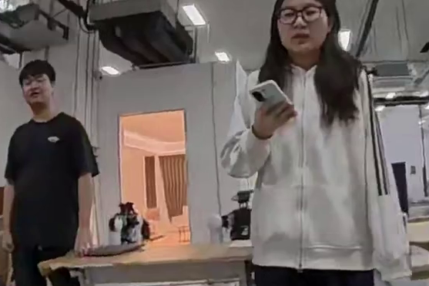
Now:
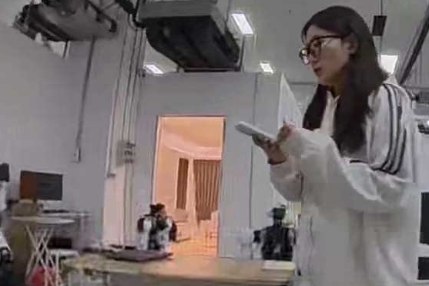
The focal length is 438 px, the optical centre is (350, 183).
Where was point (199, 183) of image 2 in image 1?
[166, 179]
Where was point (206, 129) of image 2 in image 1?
[167, 124]
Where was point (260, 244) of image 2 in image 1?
[229, 228]
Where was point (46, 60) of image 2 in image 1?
[2, 74]
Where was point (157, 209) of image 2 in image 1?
[127, 207]
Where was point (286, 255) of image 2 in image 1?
[250, 234]
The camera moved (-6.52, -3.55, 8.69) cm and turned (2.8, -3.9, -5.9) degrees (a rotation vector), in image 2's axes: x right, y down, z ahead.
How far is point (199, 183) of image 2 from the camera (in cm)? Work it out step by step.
Same point in image 1: (166, 179)
Lens distortion: too large to triangulate
Depth by eye ≈ 683.9 cm
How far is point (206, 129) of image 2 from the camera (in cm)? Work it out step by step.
Same point in image 1: (167, 124)
Lens distortion: too large to triangulate
Depth by eye ≈ 687.9 cm
